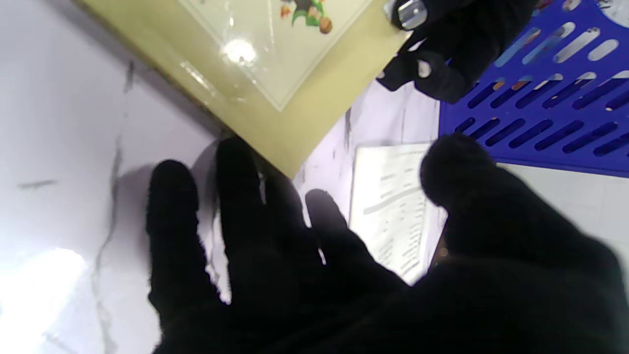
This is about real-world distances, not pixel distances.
Operator: Between the spot at x=387, y=40 and the spot at x=389, y=34, how far is it?
Robot: Roughly 0.4cm.
Operator: quick check: the spot at x=119, y=120 or the spot at x=386, y=128 closer to cam?
Robot: The spot at x=119, y=120.
Operator: Under 4.4cm from the camera, the spot at x=31, y=152? Write 1 for yes and 0 for no.
Robot: 0
